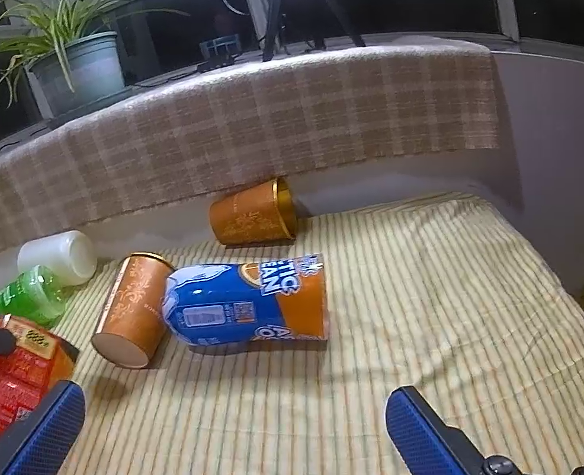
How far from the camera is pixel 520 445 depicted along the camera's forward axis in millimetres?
165

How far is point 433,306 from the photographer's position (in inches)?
11.28

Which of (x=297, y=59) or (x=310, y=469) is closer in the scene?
(x=310, y=469)

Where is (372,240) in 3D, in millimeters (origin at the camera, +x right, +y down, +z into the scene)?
(86, 2, 380)

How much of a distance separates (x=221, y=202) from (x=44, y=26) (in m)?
0.36

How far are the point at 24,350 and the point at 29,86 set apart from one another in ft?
3.66

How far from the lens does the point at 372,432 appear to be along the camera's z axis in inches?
7.89

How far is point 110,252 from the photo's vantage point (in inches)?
17.81

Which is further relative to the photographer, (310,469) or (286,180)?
(286,180)

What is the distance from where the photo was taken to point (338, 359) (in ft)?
0.85

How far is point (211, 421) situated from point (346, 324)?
0.13 metres

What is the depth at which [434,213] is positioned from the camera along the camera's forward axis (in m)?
0.40

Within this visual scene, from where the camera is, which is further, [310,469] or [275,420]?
[275,420]

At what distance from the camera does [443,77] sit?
1.236 ft

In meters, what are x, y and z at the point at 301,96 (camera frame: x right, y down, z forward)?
(0.015, -0.155, 0.382)

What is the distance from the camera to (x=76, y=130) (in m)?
0.37

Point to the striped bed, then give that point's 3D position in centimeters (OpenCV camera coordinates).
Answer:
(407,338), at (9.0, 7.4, 26.1)

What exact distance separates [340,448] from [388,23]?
48.31 inches
